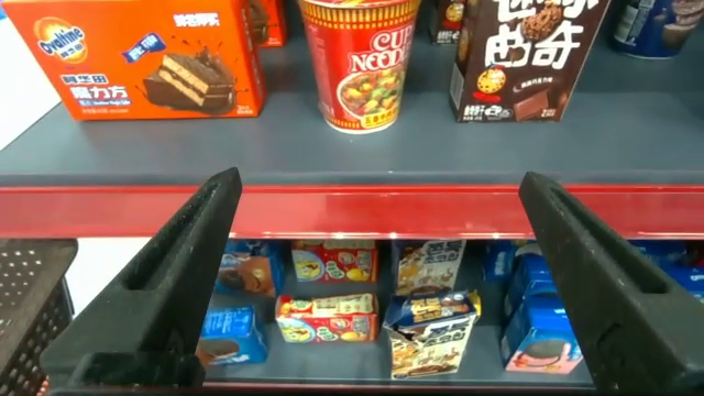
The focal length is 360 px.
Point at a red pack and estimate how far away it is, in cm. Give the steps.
Position in the image: (333, 260)
Edge pixels: (294, 260), (377, 260)
Size in pixels = 377 - 294 = 83 px
Real size: about 15.6 cm
Depth = focal length * real size / size in pixels = 360 * 15.6 / 83 = 67.7 cm
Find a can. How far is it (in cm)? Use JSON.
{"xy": [358, 29], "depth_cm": 23.5}
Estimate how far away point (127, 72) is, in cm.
30.3
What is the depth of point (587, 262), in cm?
8.6
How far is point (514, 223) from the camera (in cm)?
26.5
